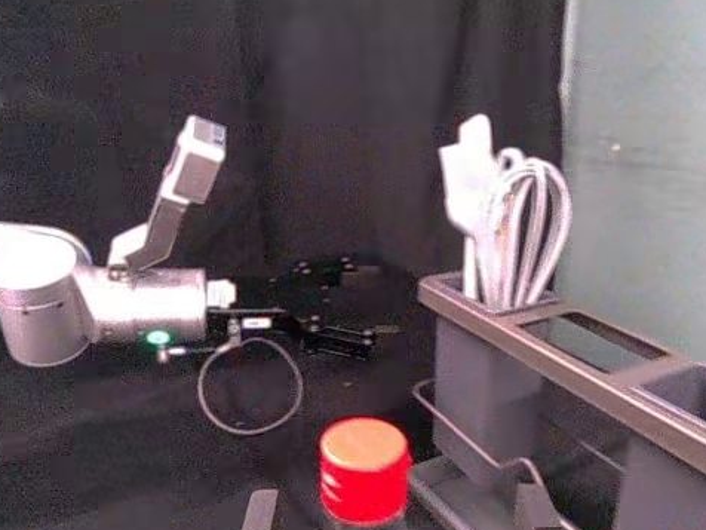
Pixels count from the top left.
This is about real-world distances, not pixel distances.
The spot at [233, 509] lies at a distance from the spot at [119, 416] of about 16.5 cm.
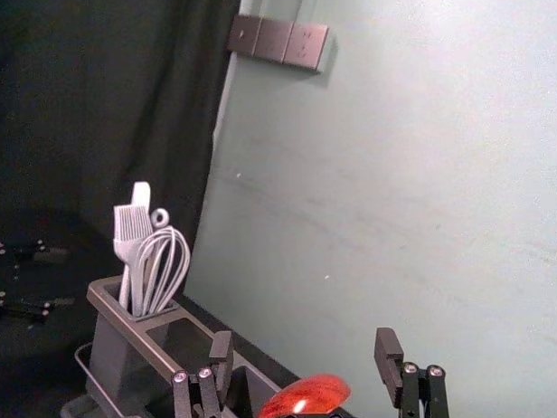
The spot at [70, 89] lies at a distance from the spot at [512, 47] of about 84.3 cm.
